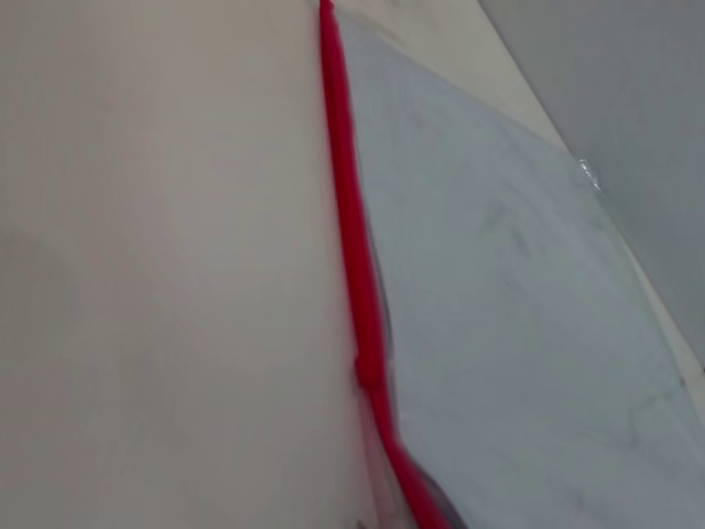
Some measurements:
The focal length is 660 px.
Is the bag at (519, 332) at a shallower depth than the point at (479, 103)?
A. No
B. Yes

B

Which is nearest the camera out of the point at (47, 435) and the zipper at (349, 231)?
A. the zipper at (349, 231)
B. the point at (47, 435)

B

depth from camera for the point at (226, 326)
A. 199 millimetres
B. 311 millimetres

A

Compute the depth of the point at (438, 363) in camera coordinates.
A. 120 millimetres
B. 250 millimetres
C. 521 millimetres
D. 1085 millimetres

B

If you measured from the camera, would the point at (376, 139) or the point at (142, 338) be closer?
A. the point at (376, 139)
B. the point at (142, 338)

B

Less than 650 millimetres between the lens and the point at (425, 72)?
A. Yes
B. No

A

